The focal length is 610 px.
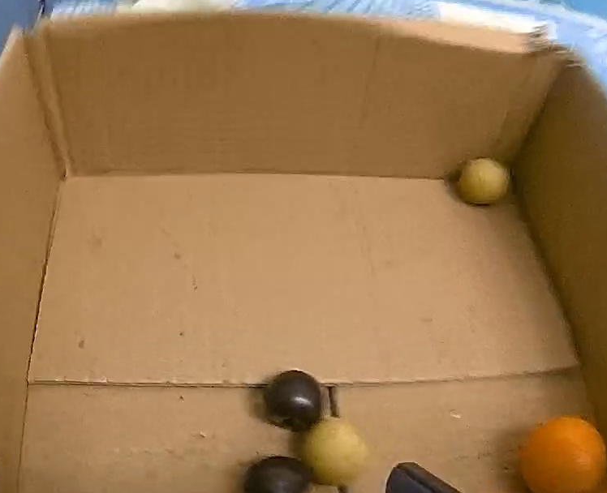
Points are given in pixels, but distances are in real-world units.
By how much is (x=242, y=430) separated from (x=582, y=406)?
6.59 inches

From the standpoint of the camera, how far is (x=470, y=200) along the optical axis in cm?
34.4

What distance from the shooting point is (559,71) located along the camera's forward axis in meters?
0.296

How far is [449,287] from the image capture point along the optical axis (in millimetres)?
306

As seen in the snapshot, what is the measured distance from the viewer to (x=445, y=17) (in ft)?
1.683

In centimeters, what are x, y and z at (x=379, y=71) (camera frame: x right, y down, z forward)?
(4.0, -8.8, 29.5)

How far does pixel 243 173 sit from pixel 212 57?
77 mm

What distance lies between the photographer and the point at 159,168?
1.067ft

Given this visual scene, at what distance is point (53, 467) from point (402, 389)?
0.157 meters

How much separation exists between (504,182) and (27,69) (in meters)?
0.262

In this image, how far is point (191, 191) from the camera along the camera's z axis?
0.324m

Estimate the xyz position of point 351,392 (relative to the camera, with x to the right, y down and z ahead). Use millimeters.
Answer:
(22, 64, 264)

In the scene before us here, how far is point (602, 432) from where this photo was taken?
258 millimetres

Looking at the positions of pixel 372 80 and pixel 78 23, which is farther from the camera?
pixel 372 80

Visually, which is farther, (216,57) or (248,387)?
(216,57)

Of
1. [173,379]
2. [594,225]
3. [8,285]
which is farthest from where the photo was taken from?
[594,225]

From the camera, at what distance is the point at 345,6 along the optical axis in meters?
0.508
